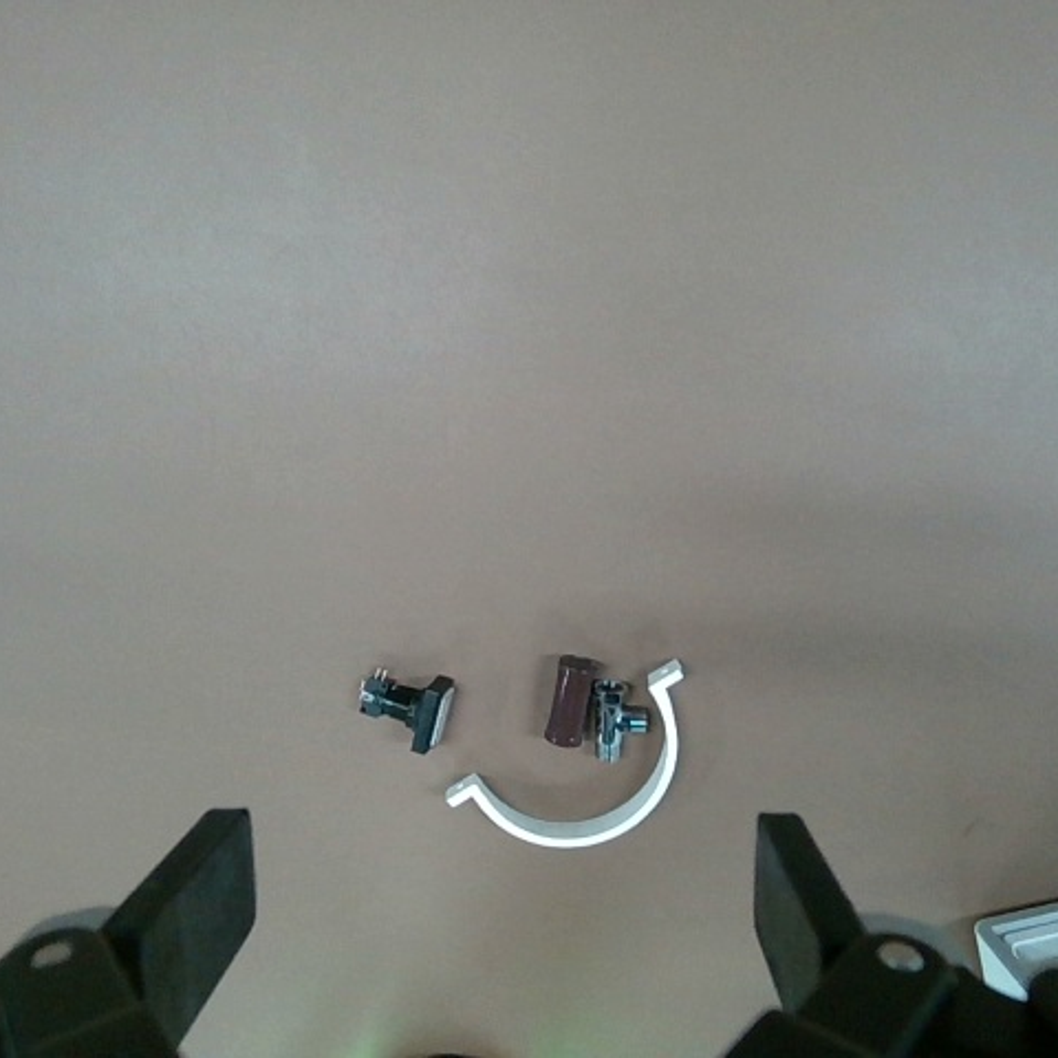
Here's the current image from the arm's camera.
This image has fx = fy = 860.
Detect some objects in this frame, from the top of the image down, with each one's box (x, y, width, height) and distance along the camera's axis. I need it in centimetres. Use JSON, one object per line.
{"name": "brown cylindrical part", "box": [544, 655, 56, 92], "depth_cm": 61.0}
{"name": "white curved plastic part", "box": [445, 659, 238, 190], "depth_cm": 64.2}

